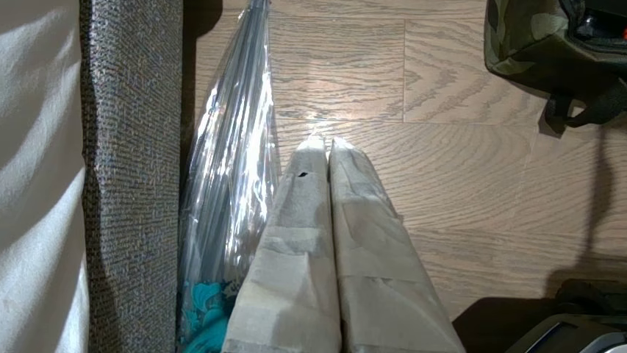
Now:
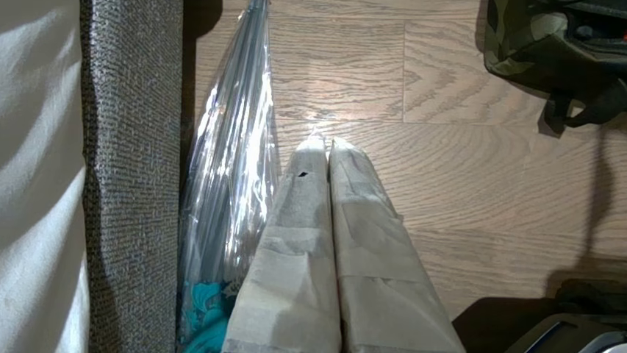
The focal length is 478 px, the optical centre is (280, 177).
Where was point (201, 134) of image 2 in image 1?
[201, 134]
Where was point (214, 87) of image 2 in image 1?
[214, 87]
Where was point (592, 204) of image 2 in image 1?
[593, 204]
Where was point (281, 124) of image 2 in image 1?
[281, 124]
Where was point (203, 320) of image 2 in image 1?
[203, 320]
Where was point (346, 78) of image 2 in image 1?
[346, 78]
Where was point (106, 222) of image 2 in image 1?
[106, 222]
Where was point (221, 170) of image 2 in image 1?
[221, 171]
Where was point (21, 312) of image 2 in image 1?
[20, 313]
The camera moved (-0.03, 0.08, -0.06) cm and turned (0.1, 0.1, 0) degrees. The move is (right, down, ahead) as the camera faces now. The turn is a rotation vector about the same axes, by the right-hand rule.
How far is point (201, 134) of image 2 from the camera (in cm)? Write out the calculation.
Same point in image 1: (201, 134)
Lens distortion: small
With the camera's turn undone = (201, 134) rotated by (-0.1, -0.1, 0) degrees = (200, 135)
Parallax in x = 200 − 201 = -1 px, too small to triangulate
Depth ≈ 57.4 cm
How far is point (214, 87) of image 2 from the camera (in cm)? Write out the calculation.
Same point in image 1: (214, 87)
Lens distortion: small
With the camera's turn undone = (214, 87) rotated by (-0.1, -0.1, 0) degrees = (213, 88)
Parallax in x = 213 − 214 = -1 px, too small to triangulate
Depth ≈ 58.5 cm
